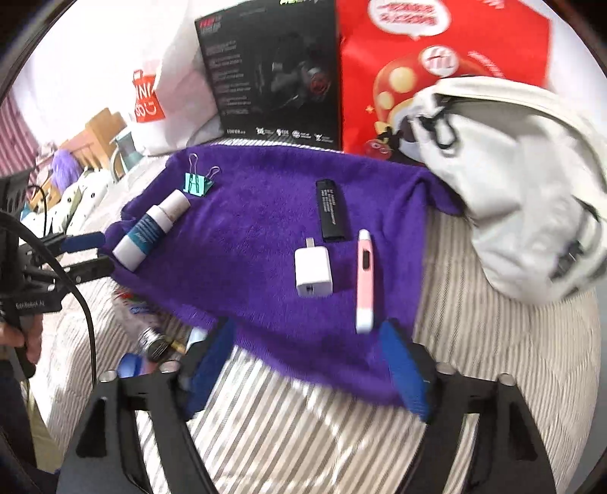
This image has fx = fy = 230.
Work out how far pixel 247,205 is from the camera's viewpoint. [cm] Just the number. 24.9
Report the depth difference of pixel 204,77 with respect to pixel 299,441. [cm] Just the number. 12.8
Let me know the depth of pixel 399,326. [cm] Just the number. 9.8
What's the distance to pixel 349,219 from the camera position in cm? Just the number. 22.2
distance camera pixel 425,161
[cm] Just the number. 17.3
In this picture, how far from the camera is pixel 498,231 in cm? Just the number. 14.9
